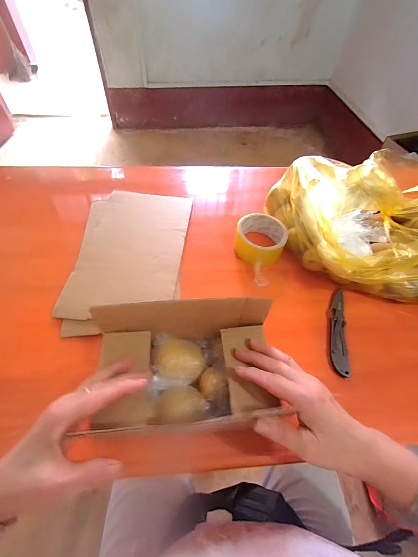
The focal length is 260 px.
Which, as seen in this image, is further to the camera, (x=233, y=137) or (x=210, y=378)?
(x=233, y=137)

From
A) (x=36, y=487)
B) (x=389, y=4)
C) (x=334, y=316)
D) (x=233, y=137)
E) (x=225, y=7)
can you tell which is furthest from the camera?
(x=233, y=137)

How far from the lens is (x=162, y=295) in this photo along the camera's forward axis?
427 millimetres

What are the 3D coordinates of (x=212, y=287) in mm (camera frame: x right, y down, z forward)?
(7, 16, 471)

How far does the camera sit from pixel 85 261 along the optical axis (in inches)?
18.08

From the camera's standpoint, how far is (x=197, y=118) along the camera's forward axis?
223.8 centimetres

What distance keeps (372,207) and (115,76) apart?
6.943 ft

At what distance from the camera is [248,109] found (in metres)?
2.27

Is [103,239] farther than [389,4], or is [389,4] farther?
[389,4]

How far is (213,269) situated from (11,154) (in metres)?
2.09

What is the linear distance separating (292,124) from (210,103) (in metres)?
0.73

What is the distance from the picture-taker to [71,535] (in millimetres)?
786

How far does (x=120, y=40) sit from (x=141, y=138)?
1.857 feet

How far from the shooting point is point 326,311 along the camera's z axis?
1.452ft

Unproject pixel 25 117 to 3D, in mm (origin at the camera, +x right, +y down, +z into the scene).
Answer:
(-1522, -1338, 2167)

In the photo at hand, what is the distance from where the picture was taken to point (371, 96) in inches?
70.46

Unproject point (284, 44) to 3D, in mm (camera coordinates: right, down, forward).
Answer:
(551, -1707, 1897)

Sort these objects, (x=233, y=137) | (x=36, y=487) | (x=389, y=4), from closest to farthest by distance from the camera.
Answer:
(x=36, y=487) < (x=389, y=4) < (x=233, y=137)

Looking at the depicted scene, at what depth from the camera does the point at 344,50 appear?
1.83 m

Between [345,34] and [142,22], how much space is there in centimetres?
135.9

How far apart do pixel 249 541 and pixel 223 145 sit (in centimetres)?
231.4

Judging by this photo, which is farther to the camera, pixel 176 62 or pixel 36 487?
pixel 176 62

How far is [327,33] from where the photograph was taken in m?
1.79
